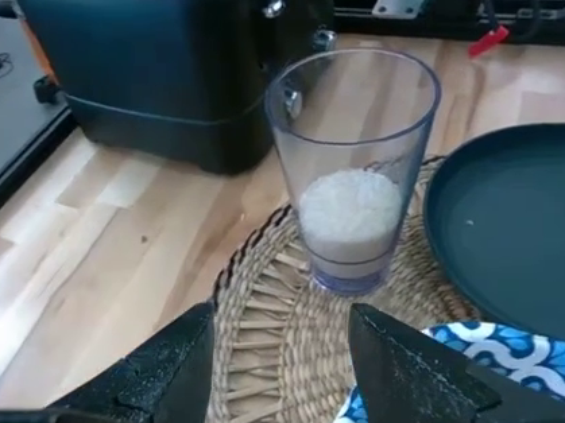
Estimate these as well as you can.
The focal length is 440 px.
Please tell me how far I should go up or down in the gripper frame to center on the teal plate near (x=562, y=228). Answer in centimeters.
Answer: down: 3.8
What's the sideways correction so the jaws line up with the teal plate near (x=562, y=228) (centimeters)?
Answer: right: 21.5
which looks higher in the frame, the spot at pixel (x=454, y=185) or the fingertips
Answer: the spot at pixel (x=454, y=185)
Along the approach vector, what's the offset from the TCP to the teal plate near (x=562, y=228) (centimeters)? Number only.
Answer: 19.4
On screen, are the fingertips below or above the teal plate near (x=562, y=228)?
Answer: below
